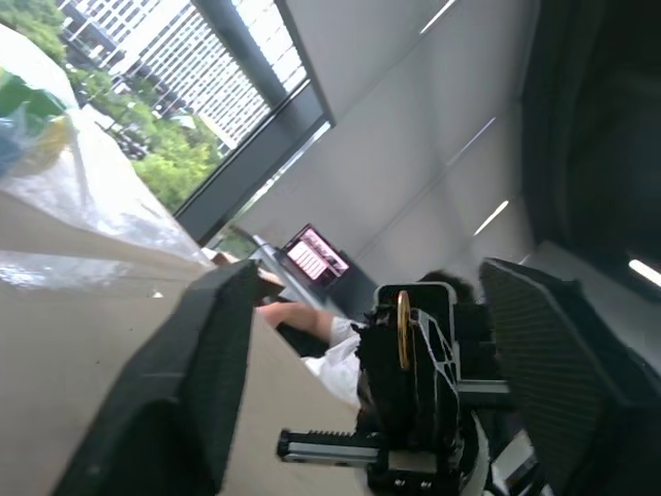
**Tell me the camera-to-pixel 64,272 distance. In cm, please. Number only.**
37

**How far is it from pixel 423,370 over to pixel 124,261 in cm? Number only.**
44

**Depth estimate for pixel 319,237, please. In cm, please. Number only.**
132

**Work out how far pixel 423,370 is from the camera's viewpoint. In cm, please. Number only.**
14

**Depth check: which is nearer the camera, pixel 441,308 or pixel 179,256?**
pixel 441,308

